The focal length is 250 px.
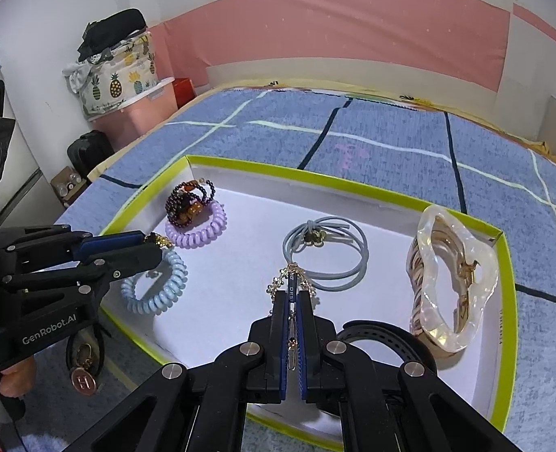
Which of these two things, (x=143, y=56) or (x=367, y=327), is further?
(x=143, y=56)

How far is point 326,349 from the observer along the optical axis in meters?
0.074

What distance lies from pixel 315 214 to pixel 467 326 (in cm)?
13.5

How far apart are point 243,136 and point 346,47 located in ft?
3.619

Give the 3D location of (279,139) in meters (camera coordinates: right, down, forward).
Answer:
(0.002, -0.105, 0.288)

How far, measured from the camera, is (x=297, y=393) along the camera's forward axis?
0.353ft

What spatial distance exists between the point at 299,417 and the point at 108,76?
1.437 meters

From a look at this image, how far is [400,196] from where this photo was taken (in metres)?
0.154

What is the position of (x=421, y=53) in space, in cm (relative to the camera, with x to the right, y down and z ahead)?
(65.6, -82.3, 81.7)

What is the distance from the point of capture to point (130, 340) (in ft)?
0.439

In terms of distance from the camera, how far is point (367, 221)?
17.7cm

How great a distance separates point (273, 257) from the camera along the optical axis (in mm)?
169

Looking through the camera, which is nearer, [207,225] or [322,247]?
[322,247]

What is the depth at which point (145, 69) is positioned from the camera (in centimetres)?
102.2

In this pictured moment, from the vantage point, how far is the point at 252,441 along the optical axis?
0.297ft

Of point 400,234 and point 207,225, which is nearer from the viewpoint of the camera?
point 400,234

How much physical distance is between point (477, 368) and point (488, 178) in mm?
223
